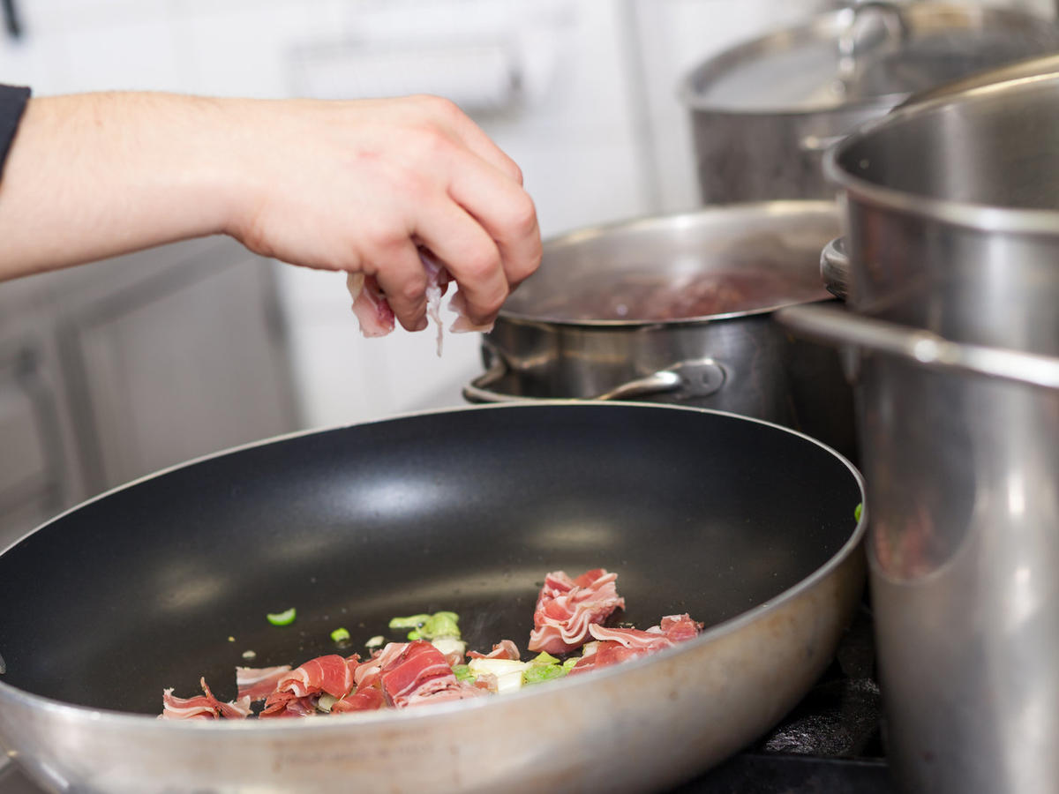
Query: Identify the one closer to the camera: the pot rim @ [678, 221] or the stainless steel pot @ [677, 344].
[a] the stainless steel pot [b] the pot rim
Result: [a]
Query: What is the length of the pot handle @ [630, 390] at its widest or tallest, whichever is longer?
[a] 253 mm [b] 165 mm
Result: [b]
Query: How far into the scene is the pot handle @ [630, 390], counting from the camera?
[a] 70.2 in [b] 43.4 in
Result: [b]
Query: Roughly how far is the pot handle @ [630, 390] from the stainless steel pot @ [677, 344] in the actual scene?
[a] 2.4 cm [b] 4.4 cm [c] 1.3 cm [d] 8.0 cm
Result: [b]
